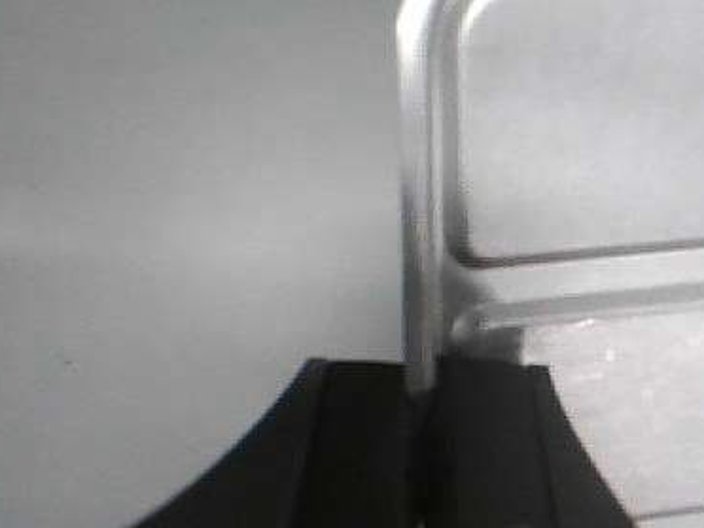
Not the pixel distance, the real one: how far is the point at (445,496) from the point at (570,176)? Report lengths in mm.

65 mm

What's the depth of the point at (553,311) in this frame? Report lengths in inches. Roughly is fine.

6 in

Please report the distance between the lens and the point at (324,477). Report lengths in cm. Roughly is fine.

10 cm

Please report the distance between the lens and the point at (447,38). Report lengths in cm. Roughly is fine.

13 cm

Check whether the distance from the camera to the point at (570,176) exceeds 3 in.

yes

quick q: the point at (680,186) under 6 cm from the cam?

no

